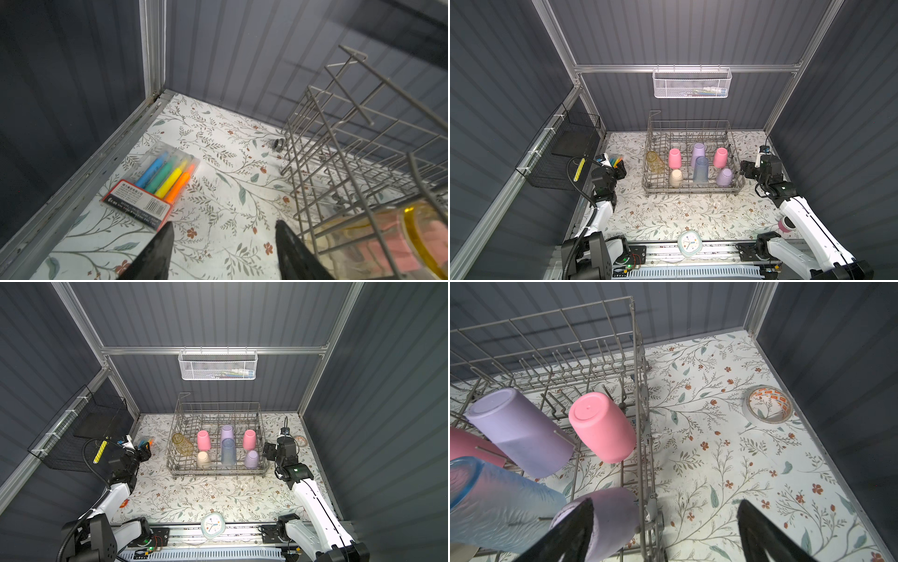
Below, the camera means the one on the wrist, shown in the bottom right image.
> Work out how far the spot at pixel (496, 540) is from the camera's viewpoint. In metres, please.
Depth: 0.179m.
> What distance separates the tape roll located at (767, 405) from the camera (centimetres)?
That's 35.2cm.
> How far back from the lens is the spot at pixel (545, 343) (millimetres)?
About 478mm from the camera.
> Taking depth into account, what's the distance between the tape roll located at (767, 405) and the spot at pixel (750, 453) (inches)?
The distance is about 4.7in.
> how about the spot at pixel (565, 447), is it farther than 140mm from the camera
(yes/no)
yes
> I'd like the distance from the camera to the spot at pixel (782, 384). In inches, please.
Approximately 16.5in.
